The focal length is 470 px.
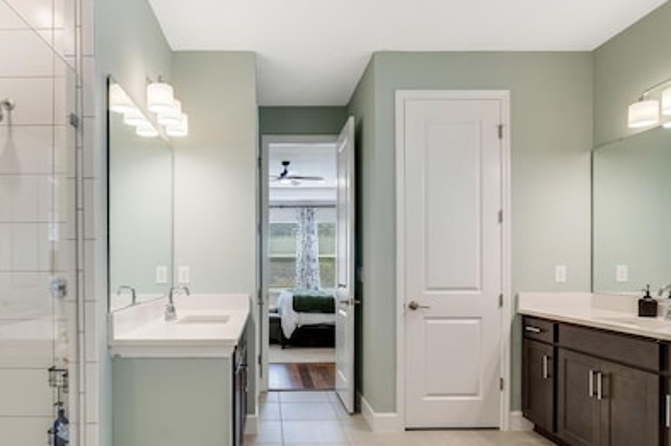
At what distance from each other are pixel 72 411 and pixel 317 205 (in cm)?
815

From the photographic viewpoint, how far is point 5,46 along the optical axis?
62.7 inches

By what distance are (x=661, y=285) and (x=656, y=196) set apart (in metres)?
0.54

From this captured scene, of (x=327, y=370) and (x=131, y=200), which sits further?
(x=327, y=370)

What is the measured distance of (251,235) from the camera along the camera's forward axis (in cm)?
324

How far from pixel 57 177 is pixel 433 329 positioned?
8.53 ft

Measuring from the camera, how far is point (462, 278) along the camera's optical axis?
345 centimetres

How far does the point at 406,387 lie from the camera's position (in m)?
3.31

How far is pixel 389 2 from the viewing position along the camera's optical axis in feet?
9.79

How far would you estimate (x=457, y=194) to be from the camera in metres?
3.52

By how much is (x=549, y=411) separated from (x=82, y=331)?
9.42 feet

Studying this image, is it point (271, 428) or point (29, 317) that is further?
point (271, 428)

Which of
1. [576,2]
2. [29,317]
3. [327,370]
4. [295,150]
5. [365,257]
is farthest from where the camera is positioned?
[295,150]

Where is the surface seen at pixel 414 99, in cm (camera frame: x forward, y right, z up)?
(356, 53, 86)

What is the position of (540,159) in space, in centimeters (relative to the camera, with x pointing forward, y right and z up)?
(366, 144, 43)

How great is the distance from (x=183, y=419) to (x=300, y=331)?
4.70 metres

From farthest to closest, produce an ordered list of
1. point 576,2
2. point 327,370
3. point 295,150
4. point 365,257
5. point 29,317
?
point 295,150 → point 327,370 → point 365,257 → point 576,2 → point 29,317

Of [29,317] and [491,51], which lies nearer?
[29,317]

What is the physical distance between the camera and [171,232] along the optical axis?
10.1 feet

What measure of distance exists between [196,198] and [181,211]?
143 millimetres

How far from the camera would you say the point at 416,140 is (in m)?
3.52

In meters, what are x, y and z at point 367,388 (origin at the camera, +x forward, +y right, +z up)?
(3.49, 0.23, -1.27)

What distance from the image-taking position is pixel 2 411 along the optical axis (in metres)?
1.41
